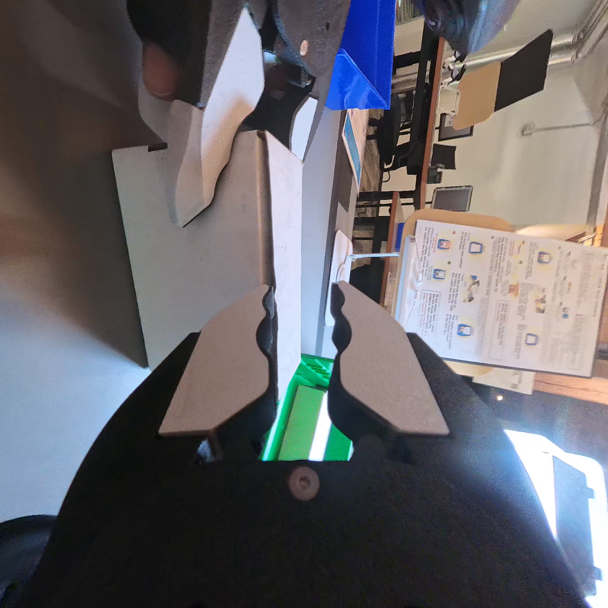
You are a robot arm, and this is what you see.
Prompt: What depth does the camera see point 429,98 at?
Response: 1.68 m.

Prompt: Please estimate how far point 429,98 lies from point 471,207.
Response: 3.03 m.

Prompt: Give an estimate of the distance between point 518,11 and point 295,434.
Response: 5.86 m.

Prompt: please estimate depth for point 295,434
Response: 0.44 m.

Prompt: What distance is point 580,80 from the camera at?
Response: 3.54 m.

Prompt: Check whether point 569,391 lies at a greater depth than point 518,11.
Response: No.

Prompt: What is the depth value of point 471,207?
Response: 4.07 m.

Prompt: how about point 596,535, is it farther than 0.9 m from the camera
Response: No.

